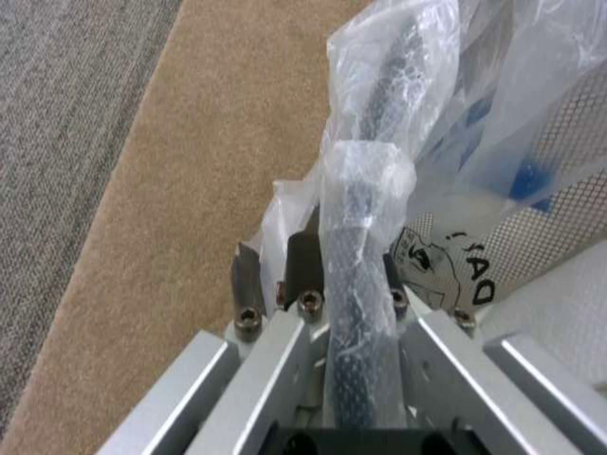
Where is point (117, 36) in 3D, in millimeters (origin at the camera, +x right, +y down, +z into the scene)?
(-275, -212, 450)

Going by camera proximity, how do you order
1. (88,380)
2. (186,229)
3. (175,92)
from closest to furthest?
1. (88,380)
2. (186,229)
3. (175,92)

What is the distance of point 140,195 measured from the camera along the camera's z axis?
0.38 m

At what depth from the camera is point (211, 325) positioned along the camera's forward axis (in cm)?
34.4

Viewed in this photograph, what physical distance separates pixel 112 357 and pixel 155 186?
0.511 ft

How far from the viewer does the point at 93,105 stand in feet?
1.35

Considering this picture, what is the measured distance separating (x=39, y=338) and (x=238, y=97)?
320 millimetres

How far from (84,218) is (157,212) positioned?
0.09 m

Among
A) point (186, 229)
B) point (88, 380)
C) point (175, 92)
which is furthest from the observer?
point (175, 92)

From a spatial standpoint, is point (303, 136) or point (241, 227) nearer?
point (241, 227)

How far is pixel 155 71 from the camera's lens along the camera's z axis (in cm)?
43.4

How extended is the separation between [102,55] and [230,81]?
0.18 metres

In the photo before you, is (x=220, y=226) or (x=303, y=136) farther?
(x=303, y=136)

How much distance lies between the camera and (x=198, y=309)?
1.139 feet

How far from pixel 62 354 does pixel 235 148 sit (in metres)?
0.26

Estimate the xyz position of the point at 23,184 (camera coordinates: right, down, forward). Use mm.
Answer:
(-336, -38, 365)

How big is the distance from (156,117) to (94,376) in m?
0.25

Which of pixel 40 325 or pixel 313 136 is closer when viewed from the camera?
pixel 40 325

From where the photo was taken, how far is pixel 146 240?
361 mm

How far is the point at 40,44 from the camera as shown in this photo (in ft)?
1.39

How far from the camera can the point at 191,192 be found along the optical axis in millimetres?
388

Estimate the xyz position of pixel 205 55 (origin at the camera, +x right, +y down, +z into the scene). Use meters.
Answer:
(-0.146, -0.192, 0.456)

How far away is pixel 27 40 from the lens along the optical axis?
1.387 feet
